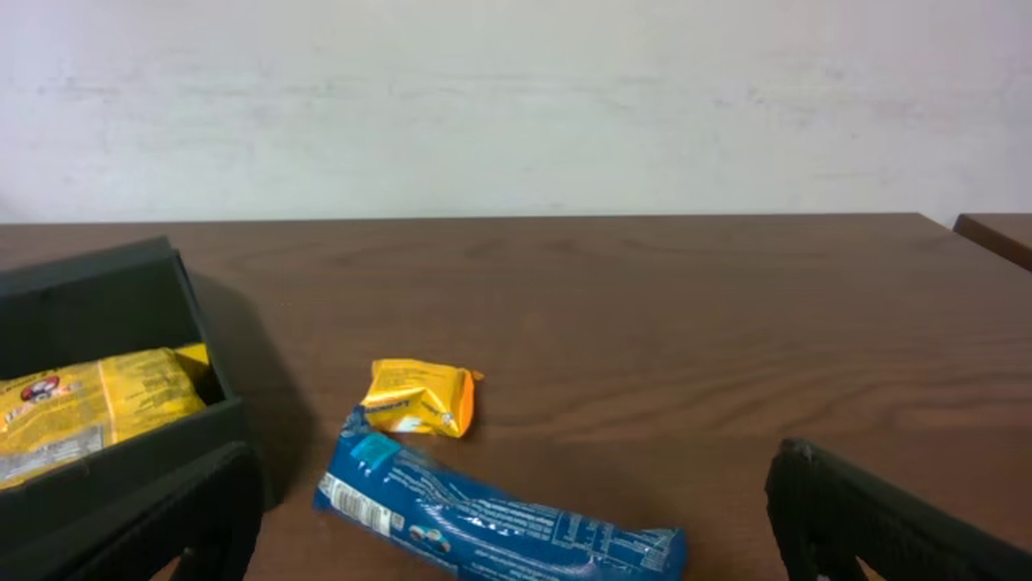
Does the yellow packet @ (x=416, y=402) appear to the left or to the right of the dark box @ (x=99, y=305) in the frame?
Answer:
right
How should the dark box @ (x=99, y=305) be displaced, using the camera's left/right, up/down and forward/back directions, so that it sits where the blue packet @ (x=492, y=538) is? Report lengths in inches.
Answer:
right 10.0, down 3.8, back 4.2
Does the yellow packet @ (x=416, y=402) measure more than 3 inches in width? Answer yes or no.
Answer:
No.
